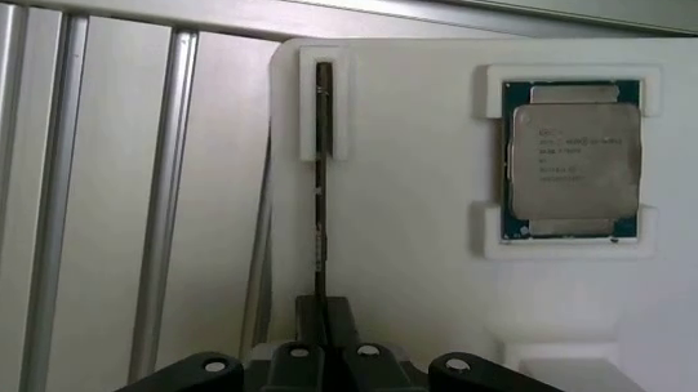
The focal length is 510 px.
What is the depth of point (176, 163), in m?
0.185
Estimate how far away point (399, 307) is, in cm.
17.9
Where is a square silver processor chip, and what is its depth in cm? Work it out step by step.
Position in the image: (574, 151)
Opposite edges: (508, 168), (640, 168)
Size in pixels = 640 - 508 = 132 px
Real size ≈ 4.2 cm
Distance from the camera = focal length × real size / size in pixels = 510 × 4.2 / 132 = 16.2 cm
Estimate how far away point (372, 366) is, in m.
0.102
